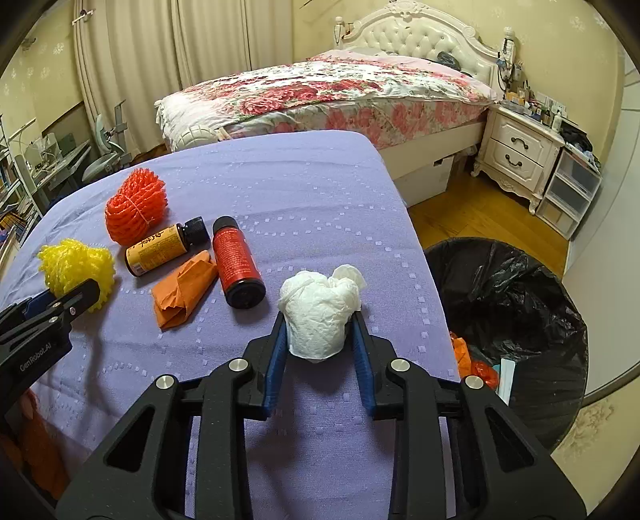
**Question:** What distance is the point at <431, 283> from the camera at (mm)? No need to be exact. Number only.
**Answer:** 142

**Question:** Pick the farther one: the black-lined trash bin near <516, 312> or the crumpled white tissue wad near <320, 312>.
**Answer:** black-lined trash bin

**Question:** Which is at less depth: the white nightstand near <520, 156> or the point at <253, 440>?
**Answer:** point at <253, 440>

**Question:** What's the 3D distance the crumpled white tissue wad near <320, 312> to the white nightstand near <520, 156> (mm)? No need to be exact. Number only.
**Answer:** 1676

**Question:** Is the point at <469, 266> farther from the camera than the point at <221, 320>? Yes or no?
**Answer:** Yes

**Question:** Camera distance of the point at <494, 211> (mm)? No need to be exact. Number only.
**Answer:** 1176

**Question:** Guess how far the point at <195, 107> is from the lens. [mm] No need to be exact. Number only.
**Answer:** 497

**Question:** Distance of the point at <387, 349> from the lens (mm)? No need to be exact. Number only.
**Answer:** 88

